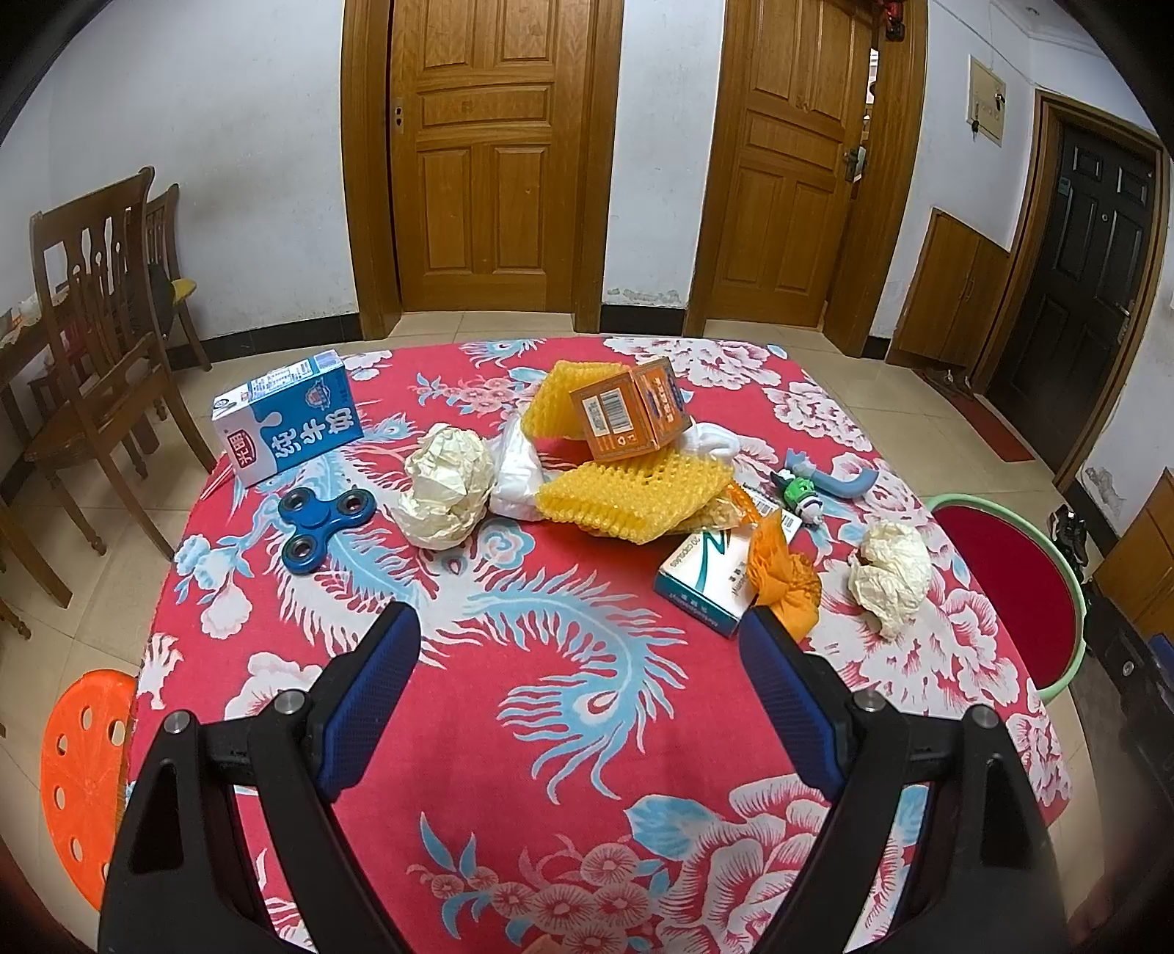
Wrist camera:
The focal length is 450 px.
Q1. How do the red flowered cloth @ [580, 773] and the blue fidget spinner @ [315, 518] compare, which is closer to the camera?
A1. The red flowered cloth.

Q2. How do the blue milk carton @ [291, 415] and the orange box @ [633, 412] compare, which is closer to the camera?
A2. The orange box.

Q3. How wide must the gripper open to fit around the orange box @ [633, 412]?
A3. Roughly 6.0 centimeters.

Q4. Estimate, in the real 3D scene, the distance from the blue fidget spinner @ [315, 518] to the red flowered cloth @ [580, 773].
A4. Roughly 20.8 centimeters.

